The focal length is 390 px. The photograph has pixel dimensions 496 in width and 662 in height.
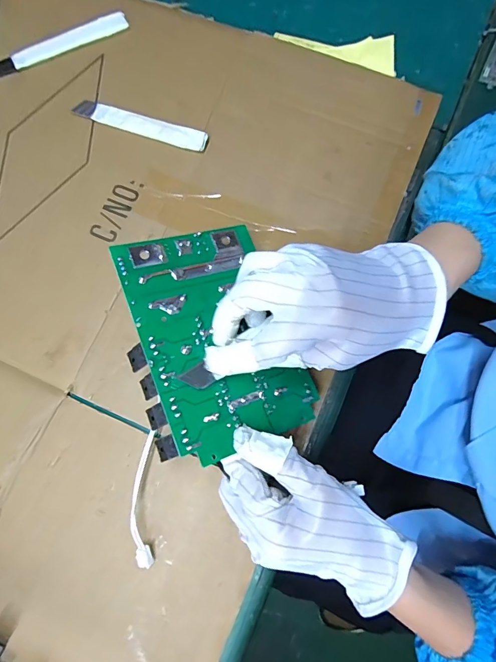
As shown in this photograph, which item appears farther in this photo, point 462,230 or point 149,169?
point 149,169

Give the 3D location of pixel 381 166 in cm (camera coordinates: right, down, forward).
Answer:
(12.5, -15.5, 37.0)

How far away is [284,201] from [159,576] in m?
0.326

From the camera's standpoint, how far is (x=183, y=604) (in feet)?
0.956

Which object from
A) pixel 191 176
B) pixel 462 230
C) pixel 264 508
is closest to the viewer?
pixel 264 508

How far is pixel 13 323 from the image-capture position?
1.149ft

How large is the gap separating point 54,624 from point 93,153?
0.399 meters

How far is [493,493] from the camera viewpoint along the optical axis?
0.322 meters

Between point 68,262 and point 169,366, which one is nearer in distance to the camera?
point 169,366

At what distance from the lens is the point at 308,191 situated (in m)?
0.365

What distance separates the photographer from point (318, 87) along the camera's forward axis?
38.6 centimetres

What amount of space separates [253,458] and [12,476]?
206 millimetres

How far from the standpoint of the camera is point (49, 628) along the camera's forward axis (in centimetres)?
29.3

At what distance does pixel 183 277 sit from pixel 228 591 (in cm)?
23.8

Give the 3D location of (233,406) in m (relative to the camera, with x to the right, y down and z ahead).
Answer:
(-0.010, 0.052, 0.271)

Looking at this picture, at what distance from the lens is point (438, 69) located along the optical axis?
0.400 meters

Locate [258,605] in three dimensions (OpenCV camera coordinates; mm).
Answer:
(8, 209, 301)

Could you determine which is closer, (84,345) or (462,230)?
(462,230)

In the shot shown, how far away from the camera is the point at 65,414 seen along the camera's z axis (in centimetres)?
32.8

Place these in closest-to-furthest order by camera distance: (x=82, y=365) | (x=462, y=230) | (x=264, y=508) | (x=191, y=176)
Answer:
(x=264, y=508), (x=462, y=230), (x=82, y=365), (x=191, y=176)

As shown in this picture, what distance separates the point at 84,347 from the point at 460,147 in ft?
1.140

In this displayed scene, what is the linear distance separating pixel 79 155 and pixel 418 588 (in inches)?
17.75

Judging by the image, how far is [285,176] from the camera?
1.209 feet
